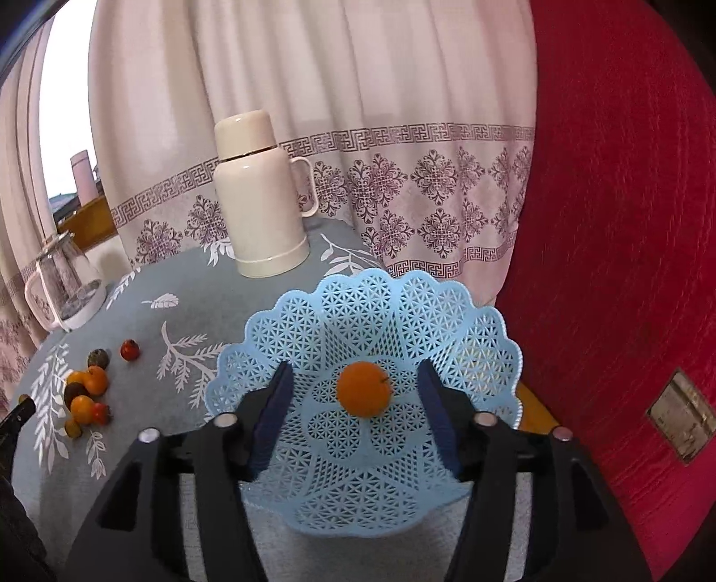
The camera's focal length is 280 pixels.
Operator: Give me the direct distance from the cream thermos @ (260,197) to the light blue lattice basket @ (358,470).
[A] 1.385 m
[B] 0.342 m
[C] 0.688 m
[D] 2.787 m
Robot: B
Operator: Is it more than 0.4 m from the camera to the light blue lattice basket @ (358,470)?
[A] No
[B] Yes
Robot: A
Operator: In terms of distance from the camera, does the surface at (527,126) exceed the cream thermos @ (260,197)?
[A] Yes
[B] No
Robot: A
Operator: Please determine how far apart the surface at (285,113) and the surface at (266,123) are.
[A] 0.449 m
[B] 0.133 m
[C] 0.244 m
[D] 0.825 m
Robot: C
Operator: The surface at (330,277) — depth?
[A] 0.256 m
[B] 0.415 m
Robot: A
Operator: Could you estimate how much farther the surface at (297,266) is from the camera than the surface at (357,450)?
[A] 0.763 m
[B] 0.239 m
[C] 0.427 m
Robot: B
